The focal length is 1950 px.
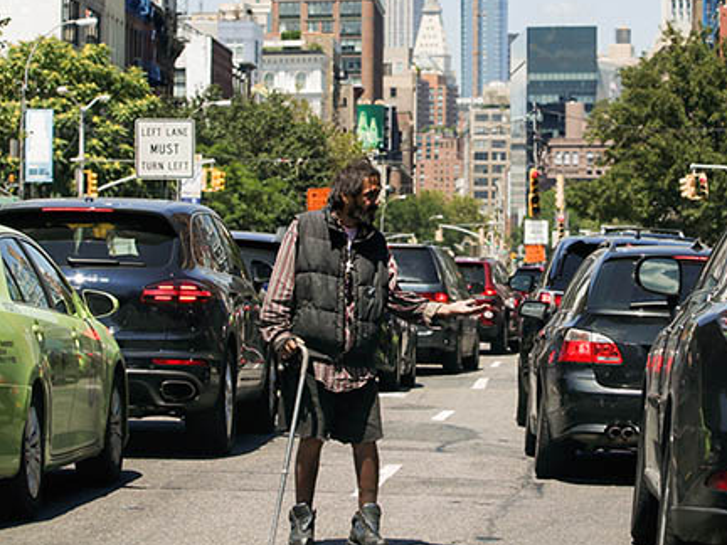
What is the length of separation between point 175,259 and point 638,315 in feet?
10.6

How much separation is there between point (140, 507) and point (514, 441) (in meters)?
5.59

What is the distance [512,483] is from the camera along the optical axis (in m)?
12.3

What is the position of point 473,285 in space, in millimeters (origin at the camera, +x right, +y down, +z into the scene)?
(1889, 216, 33396)

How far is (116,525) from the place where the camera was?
9.86 m

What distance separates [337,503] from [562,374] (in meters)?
1.79

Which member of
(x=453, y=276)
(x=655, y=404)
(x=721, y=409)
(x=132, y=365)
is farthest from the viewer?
(x=453, y=276)

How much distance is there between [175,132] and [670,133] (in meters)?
36.4

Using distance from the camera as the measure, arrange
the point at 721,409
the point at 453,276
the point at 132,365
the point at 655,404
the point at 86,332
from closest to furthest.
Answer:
the point at 721,409 → the point at 655,404 → the point at 86,332 → the point at 132,365 → the point at 453,276

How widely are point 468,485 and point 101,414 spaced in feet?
7.88

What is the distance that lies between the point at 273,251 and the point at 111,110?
189 ft

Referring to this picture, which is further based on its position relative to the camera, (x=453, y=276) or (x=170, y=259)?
(x=453, y=276)

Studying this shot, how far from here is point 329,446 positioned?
1493 cm

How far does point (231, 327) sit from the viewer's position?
13.8 metres

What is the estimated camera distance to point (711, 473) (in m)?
6.71

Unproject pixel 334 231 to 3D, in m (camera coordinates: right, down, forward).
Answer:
(-0.14, -0.19, 8.96)

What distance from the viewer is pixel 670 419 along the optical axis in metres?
7.38

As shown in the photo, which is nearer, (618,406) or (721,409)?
(721,409)

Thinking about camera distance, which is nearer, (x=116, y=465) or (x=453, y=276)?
(x=116, y=465)

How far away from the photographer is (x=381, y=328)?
29.6 ft

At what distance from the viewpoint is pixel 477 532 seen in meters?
9.82

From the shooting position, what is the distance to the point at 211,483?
11.9 metres

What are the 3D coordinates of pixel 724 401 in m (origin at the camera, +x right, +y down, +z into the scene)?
(1.24, 0.44, 6.71)
